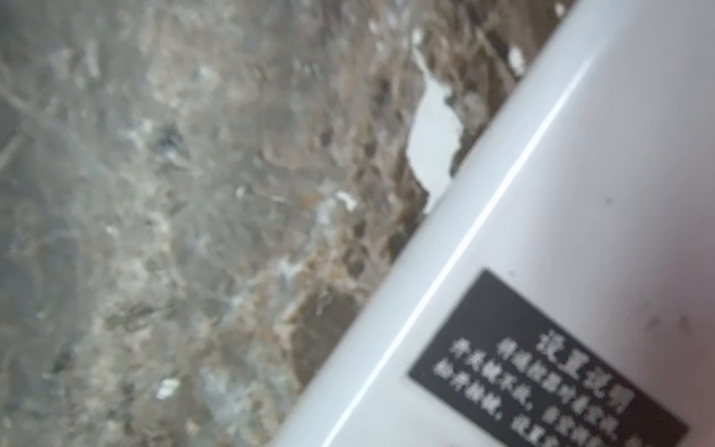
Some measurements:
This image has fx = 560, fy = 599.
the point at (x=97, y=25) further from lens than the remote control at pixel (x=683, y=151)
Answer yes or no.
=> yes
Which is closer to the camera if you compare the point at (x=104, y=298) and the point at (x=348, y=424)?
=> the point at (x=348, y=424)
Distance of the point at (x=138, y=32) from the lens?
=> ~0.093 m
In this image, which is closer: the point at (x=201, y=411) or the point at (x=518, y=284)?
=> the point at (x=518, y=284)
